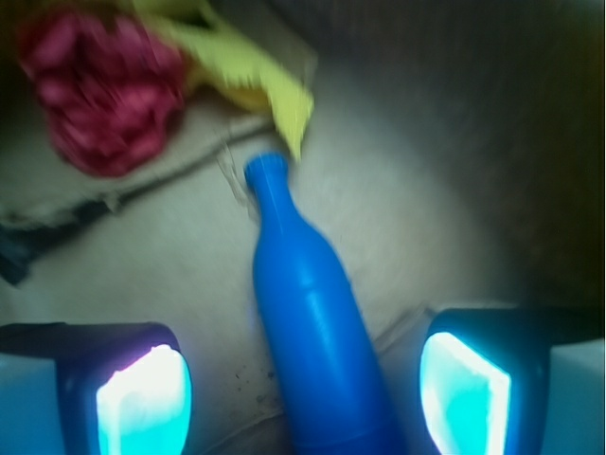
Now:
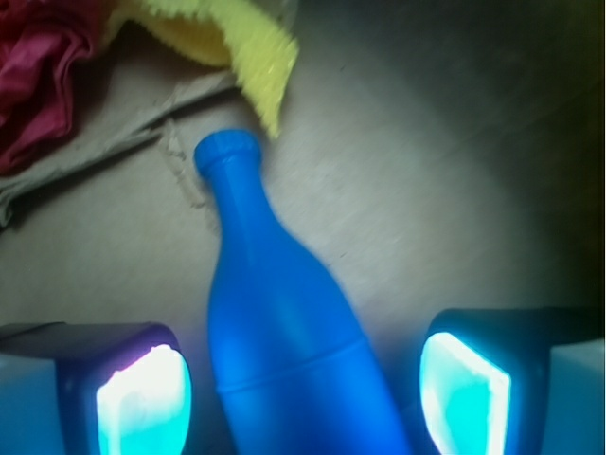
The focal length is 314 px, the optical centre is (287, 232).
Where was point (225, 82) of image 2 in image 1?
[264, 120]
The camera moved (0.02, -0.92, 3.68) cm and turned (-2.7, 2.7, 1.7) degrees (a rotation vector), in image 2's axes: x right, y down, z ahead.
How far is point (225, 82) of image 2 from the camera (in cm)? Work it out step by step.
Same point in image 1: (264, 120)
Lens distortion: small
Without the rotation = (264, 120) rotated by (2.7, -2.7, -1.7) degrees = (245, 103)
Disparity in y = 103 - 82 = 21 px
Pixels from centre = 103 - 232 = -129 px
Depth = (focal length × move down - pixels from centre × move ahead) / disparity = (314 × (-0.92) - (-129) × 3.68) / 21 = (-288.88 - (-474.72)) / 21 = 185.84 / 21 = 8.8 cm
